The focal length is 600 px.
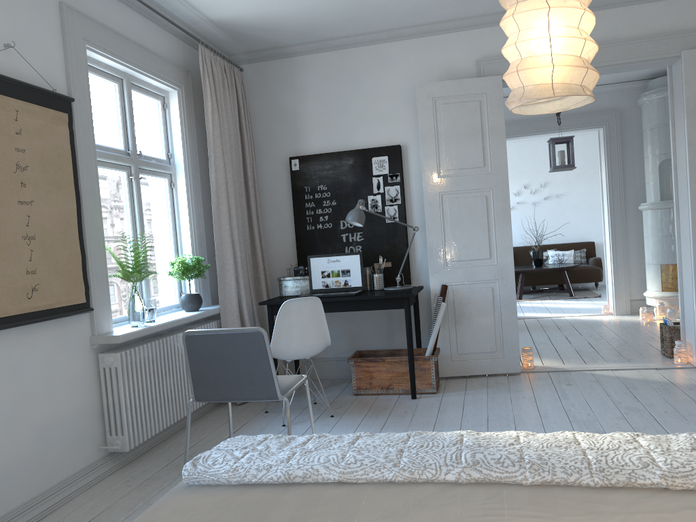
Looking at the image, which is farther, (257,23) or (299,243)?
(299,243)

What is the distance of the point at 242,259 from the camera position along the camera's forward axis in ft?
15.4

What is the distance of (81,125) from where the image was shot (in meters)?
3.27

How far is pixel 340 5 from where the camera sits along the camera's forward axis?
168 inches

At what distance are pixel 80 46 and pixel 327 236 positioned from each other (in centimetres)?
238

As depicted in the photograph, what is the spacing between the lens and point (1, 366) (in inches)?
105

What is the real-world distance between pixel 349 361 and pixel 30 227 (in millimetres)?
2417

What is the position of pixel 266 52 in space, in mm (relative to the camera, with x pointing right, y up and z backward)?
(-686, 1838, -5050)

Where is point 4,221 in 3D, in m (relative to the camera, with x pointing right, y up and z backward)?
(-1.52, 0.22, -2.67)

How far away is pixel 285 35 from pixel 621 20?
2.56 m

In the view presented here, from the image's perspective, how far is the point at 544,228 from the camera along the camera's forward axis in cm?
1141

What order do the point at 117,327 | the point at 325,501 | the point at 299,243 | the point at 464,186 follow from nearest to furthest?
the point at 325,501
the point at 117,327
the point at 464,186
the point at 299,243

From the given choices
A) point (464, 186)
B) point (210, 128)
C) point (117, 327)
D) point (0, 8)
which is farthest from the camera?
point (464, 186)

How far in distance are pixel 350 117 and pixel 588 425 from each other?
3.00 m

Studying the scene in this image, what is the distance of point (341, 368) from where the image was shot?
5.15 meters

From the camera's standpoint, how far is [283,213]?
520 centimetres

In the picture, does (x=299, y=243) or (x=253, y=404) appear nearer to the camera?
(x=253, y=404)

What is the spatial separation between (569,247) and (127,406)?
9.49m

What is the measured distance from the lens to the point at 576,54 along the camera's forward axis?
209 cm

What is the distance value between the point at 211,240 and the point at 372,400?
1776 mm

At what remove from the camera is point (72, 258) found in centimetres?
309

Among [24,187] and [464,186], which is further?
[464,186]

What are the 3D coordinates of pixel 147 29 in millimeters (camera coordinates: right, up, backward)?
(-1343, 1622, -4030)
